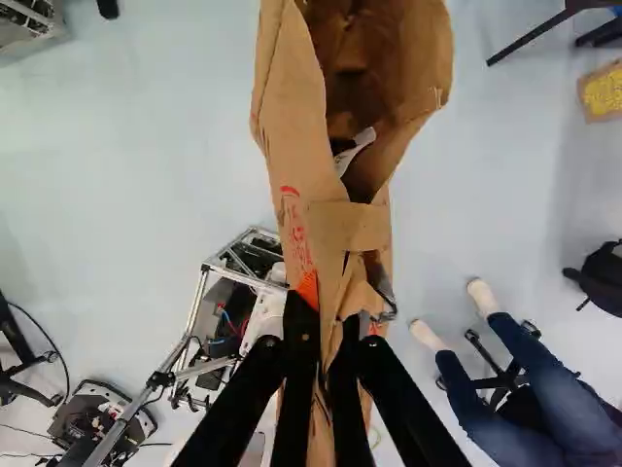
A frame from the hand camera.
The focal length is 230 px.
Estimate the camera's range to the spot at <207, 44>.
972 mm
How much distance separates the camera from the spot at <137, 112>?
1043 mm
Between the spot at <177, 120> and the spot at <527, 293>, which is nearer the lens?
the spot at <177, 120>
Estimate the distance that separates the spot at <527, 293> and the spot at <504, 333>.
418 mm
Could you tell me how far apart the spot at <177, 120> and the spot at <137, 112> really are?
186 mm
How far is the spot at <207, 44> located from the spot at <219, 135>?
368 mm
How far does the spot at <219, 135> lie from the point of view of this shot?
1076 mm
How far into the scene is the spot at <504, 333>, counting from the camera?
1102 mm
